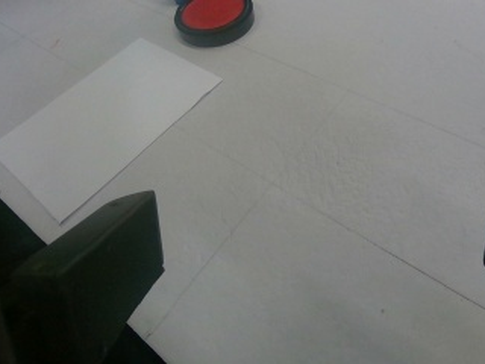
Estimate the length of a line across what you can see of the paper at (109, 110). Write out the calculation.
True size ≈ 14.7 cm
Edge pixels: (24, 186), (173, 54)
Size in the image = √((173 − 24)² + (186 − 54)²) = 199 px
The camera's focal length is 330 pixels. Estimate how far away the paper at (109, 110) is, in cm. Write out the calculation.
Distance = focal length × true size ÷ size in the image = 330 × 14.7 ÷ 199 = 24.4 cm
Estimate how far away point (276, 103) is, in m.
0.238
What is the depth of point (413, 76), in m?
0.240
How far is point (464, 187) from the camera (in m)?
0.191
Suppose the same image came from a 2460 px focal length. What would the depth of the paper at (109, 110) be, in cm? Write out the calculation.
Distance = focal length × true size ÷ size in the image = 2460 × 14.7 ÷ 199 = 181.7 cm
